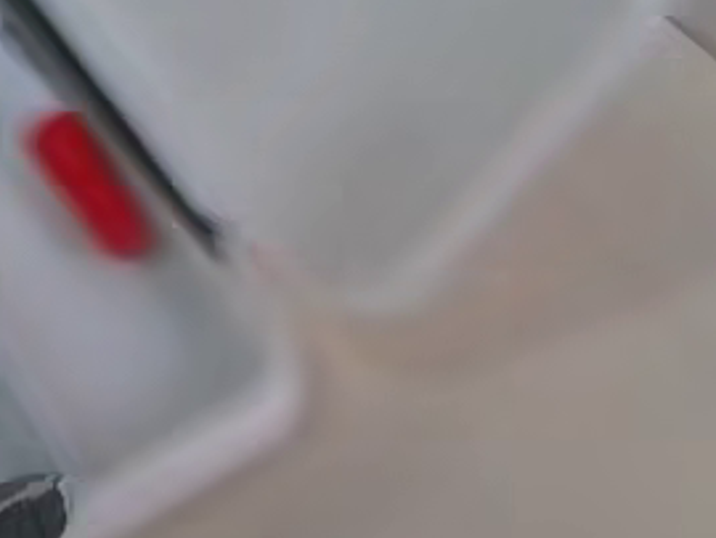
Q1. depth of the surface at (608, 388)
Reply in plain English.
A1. About 20.8 centimetres from the camera.

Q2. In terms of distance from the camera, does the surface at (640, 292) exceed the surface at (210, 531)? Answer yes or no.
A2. yes

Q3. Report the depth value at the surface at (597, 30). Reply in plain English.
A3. Approximately 17.2 centimetres.

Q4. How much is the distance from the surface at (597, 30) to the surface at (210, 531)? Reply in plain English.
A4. Somewhere around 10.8 centimetres.

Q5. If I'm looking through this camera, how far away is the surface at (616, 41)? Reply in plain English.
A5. Estimated at 17.1 centimetres.

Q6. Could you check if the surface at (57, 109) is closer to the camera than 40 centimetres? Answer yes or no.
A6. yes

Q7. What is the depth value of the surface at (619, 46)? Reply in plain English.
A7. It's roughly 17.1 centimetres from the lens.

